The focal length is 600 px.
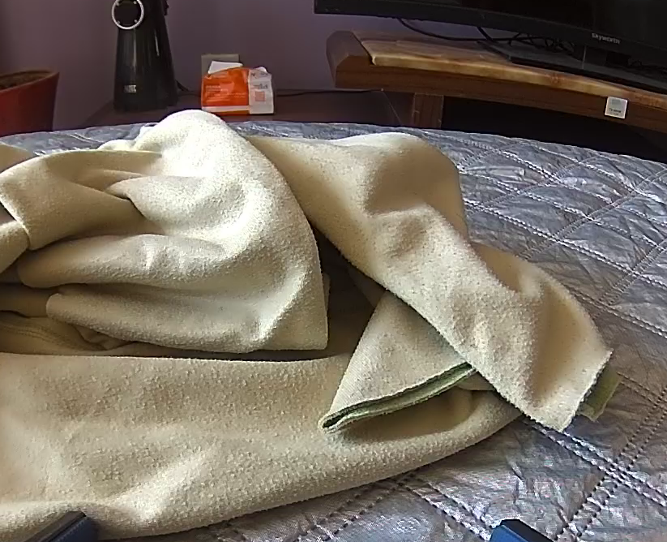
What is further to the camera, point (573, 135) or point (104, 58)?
point (104, 58)

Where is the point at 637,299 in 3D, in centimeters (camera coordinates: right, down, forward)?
(15.2, 0.9, 27.4)

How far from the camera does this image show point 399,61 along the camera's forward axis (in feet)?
2.986

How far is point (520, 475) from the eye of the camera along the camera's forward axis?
0.554 feet

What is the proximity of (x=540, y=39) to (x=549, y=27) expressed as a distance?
0.146 meters

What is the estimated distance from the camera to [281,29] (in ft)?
4.250

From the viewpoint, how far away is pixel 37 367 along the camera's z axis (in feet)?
0.581

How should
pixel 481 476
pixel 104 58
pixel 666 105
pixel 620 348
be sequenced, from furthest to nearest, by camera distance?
pixel 104 58
pixel 666 105
pixel 620 348
pixel 481 476

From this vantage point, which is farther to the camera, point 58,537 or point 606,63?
point 606,63

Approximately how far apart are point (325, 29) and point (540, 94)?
1.848ft

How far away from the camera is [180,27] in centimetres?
127.3

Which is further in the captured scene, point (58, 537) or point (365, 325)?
point (365, 325)

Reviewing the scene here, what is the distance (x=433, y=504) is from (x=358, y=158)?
0.426 feet

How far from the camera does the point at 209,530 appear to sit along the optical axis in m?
0.146

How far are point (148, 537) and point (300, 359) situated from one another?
0.077 meters

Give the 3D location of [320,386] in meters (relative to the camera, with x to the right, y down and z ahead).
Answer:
(-0.004, 0.036, 0.187)

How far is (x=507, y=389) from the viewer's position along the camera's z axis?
0.171 meters

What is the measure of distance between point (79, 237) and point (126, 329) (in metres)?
0.043

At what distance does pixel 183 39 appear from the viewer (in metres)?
1.284

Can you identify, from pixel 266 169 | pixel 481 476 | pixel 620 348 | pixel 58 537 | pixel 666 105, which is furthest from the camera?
pixel 666 105

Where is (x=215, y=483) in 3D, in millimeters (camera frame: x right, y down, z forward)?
(-31, 55, 149)

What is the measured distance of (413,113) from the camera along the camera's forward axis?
0.954 meters

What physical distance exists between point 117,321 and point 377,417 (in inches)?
3.57
